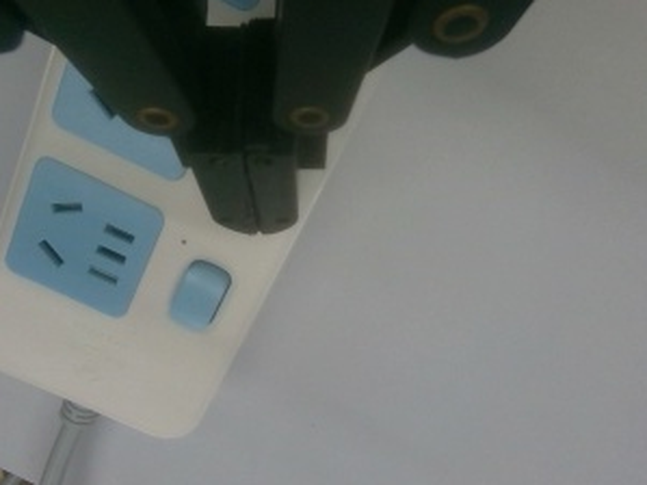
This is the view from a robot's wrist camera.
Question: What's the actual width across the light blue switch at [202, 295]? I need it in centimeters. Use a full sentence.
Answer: The breadth of the light blue switch at [202, 295] is about 1.3 cm.

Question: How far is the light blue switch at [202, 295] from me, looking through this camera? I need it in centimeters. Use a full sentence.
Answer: In camera coordinates, the light blue switch at [202, 295] has a depth of 12.6 cm.

